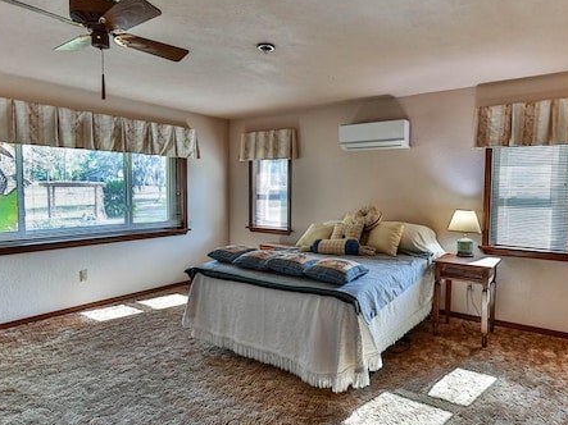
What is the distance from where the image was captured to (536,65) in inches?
122

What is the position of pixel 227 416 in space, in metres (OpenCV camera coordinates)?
(-0.32, 1.20, 2.31)

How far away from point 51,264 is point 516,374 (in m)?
4.38

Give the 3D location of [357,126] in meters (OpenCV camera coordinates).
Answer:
(0.84, -0.98, 4.34)

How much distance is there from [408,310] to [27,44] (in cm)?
356

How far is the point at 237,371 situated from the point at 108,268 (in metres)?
2.51

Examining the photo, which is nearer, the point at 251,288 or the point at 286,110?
the point at 251,288

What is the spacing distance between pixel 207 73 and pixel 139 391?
2.60m

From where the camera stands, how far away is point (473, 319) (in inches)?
150

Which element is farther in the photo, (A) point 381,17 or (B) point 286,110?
(B) point 286,110

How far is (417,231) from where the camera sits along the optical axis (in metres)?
3.79

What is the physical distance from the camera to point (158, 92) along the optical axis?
172 inches

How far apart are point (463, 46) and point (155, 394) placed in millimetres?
3193

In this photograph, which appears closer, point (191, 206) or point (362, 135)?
point (362, 135)

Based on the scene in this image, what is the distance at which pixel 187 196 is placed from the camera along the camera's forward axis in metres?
5.42

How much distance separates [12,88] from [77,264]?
1.83 m

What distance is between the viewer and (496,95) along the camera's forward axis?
142 inches

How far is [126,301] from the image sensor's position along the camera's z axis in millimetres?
4723

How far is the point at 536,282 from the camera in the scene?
3.45 m

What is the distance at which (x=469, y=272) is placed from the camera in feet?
10.6

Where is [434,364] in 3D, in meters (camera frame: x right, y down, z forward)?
(1.16, 1.17, 2.89)

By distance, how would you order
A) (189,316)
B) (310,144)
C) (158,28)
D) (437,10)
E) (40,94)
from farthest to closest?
(310,144), (40,94), (189,316), (158,28), (437,10)

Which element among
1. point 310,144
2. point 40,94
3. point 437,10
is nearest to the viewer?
point 437,10
